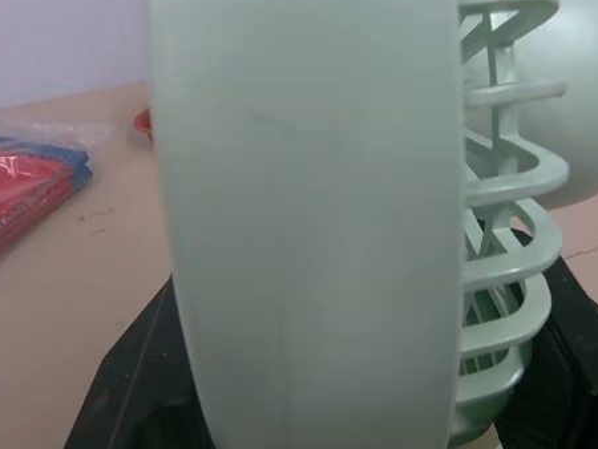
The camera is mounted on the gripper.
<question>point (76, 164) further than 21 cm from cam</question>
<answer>yes</answer>
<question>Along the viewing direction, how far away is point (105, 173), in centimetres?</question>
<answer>Its depth is about 41.6 cm.</answer>
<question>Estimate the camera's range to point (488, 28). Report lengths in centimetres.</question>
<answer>It's 6.4 cm away.</answer>
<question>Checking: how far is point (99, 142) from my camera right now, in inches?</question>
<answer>Point (99, 142) sits about 17.8 in away.</answer>
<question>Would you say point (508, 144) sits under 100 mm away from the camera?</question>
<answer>yes</answer>
